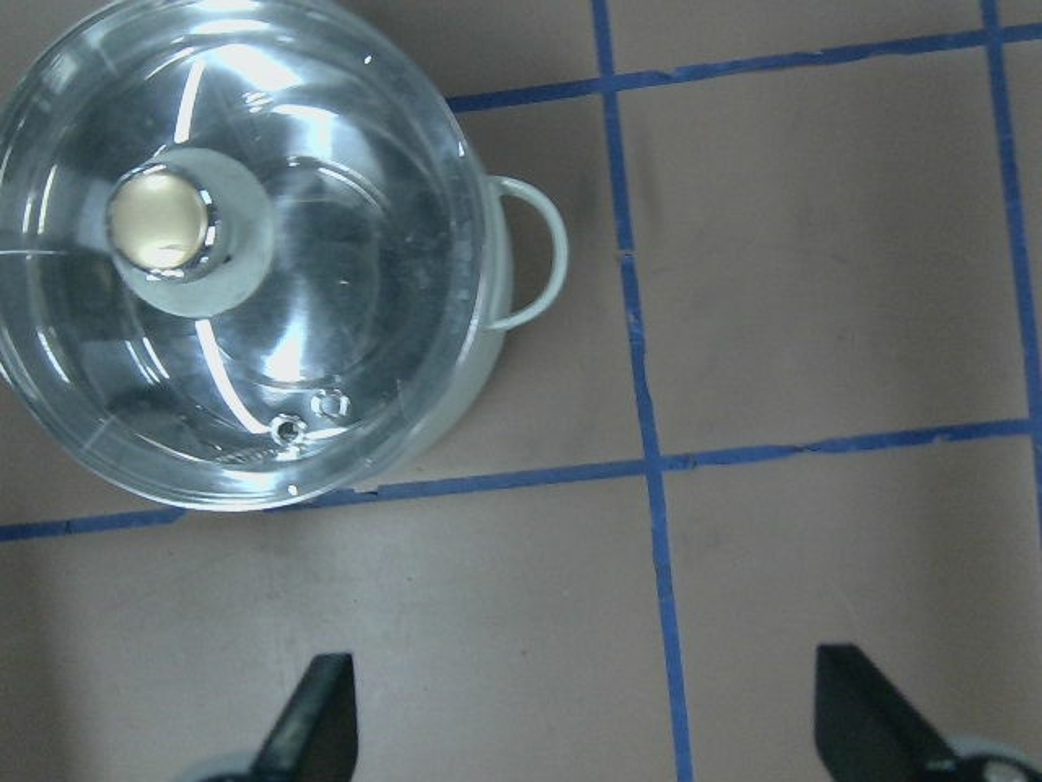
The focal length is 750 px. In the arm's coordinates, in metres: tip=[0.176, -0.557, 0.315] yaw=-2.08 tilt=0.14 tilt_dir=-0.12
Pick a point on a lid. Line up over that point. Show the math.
Lid: at (245, 253)
Spot straight below the gripper: (573, 500)
Gap right in the picture ≈ -0.130 m
Gap up in the picture ≈ 0.121 m
Picture right, in the arm's axes = (cos(yaw), sin(yaw)) = (cos(-2.08), sin(-2.08)) = (-0.487, -0.873)
Picture up, in the arm's axes = (-sin(yaw), cos(yaw)) = (0.873, -0.487)
Move = gap right × picture right + gap up × picture up = -0.130 × (-0.487, -0.873) + 0.121 × (0.873, -0.487) = (0.169, 0.055) m
Target = tip + move = (0.176, -0.557) + (0.169, 0.055) = (0.345, -0.502) m
Length of the move = √(0.169² + 0.055²) = 0.178 m
Lined up to begin with (within 0.02 m)? 0.178 ≥ 0.02, so no
